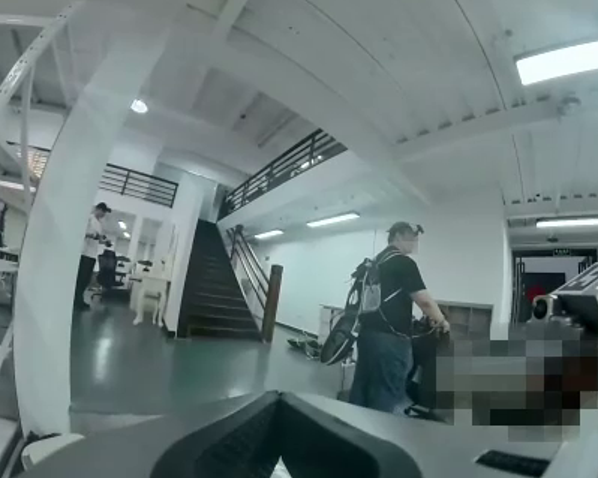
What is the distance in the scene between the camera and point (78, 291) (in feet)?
8.555

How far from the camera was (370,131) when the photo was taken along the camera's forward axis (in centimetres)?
221.8

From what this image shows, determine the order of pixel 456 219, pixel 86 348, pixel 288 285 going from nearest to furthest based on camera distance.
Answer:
pixel 86 348
pixel 456 219
pixel 288 285

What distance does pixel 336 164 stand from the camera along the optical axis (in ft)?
9.984

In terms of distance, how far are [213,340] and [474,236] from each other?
3790mm

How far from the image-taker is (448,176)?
264.6 cm

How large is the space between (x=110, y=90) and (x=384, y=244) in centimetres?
378.6

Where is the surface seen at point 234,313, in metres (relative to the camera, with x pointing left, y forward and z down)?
(1.092, 3.572, 1.261)

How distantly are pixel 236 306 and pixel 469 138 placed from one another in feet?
12.905

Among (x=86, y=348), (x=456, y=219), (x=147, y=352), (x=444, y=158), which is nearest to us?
(x=86, y=348)

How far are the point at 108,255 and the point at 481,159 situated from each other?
6.685 meters

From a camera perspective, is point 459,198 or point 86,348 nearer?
point 86,348

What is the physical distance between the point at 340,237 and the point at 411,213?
1.450m

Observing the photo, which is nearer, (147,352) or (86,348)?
(86,348)

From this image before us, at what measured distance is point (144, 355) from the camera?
5.465ft

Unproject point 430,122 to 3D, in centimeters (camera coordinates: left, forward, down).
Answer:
(-127.8, 197.5, -116.4)

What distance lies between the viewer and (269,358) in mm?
2485

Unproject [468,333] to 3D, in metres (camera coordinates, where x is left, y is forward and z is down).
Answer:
(-2.090, 2.256, 1.073)

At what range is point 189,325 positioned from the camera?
2758 millimetres

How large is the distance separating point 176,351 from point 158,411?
48.02 inches

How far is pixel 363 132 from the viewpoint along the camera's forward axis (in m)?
2.175

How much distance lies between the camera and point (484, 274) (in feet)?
7.881

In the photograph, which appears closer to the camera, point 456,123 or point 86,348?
point 86,348
